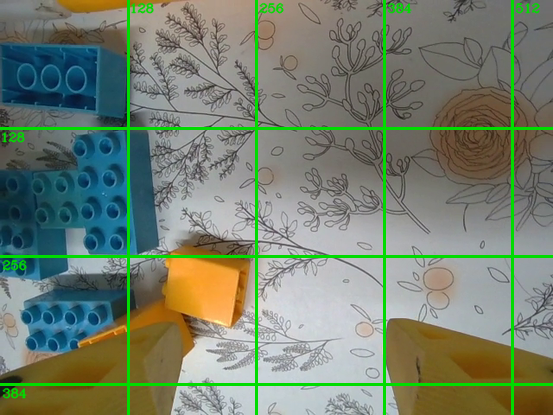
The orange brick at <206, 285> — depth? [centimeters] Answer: about 16.7 centimetres
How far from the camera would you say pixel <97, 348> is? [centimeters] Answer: about 7.4 centimetres
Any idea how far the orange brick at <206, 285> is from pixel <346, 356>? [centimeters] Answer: about 7.9 centimetres
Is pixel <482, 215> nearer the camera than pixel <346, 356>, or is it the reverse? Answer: pixel <482, 215>
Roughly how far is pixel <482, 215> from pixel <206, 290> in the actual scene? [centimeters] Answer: about 13.2 centimetres
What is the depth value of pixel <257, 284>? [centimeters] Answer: about 17.7 centimetres
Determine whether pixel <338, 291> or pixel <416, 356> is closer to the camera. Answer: pixel <416, 356>
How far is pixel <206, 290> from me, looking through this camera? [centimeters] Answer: about 16.7 centimetres
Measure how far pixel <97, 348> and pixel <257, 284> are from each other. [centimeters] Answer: about 10.7 centimetres
